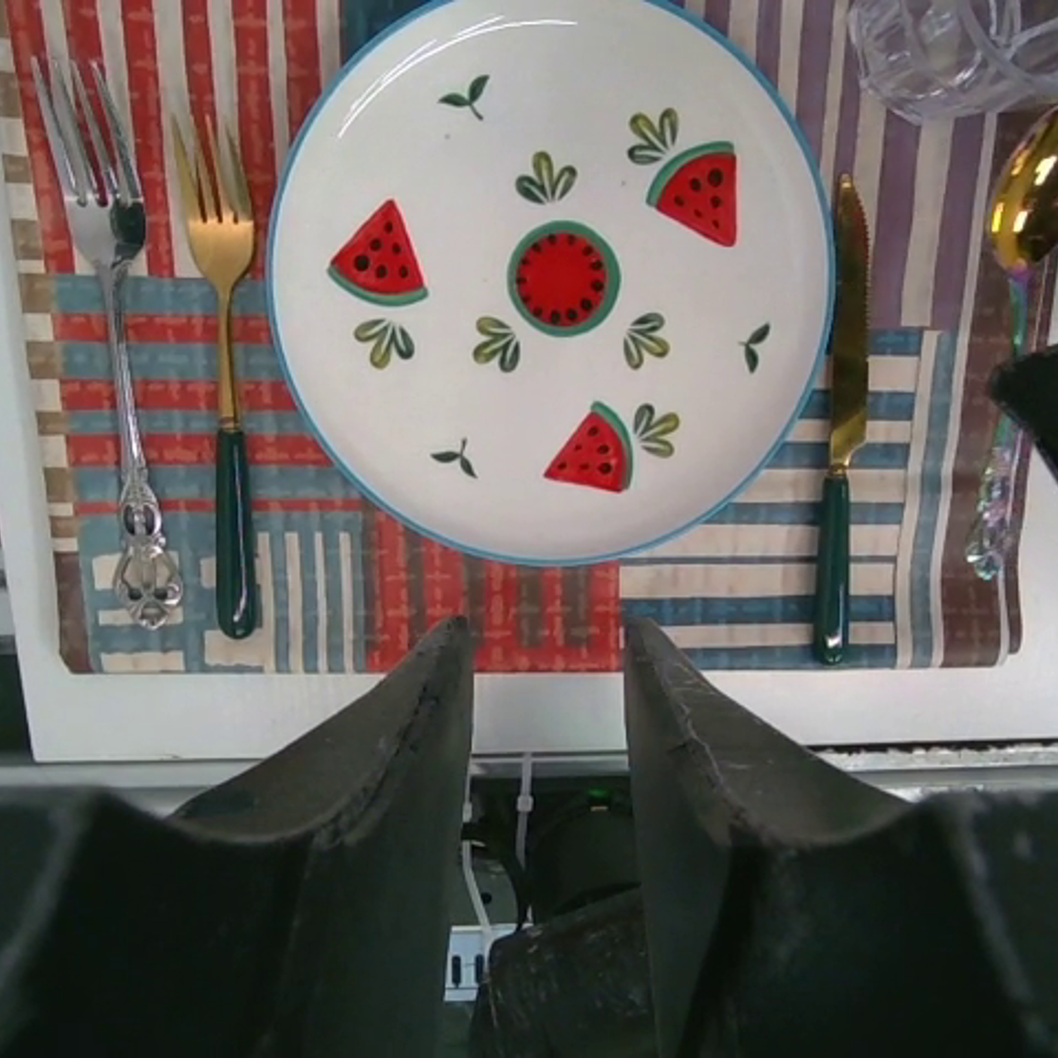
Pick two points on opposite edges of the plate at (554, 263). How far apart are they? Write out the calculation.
Physical span ≈ 20.7 cm
Edges: (270, 282), (832, 282)
Span in pixels = 832 - 270 = 562 px
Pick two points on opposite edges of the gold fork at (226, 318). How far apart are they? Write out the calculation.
Physical span ≈ 18.8 cm
Edges: (208, 125), (255, 623)
Span in pixels = √((255 - 208)² + (623 - 125)²) = 500 px
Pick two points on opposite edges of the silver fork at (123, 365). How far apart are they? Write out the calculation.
Physical span ≈ 20.4 cm
Edges: (76, 65), (164, 622)
Span in pixels = √((164 - 76)² + (622 - 65)²) = 564 px
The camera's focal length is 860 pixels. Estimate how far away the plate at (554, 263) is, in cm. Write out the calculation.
Distance = focal length × physical span / span in pixels = 860 × 20.7 / 562 = 31.7 cm
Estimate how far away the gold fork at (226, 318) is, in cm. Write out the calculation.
Distance = focal length × physical span / span in pixels = 860 × 18.8 / 500 = 32.3 cm
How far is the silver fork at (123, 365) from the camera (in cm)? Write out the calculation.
Distance = focal length × physical span / span in pixels = 860 × 20.4 / 564 = 31.1 cm
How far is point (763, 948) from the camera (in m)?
0.057
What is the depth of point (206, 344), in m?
0.326
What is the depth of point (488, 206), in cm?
31.5
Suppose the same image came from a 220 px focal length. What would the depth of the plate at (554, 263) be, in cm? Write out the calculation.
Distance = focal length × physical span / span in pixels = 220 × 20.7 / 562 = 8.1 cm
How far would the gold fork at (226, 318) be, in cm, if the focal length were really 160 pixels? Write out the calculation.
Distance = focal length × physical span / span in pixels = 160 × 18.8 / 500 = 6.0 cm
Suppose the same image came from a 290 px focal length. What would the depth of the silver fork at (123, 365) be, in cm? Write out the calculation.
Distance = focal length × physical span / span in pixels = 290 × 20.4 / 564 = 10.5 cm
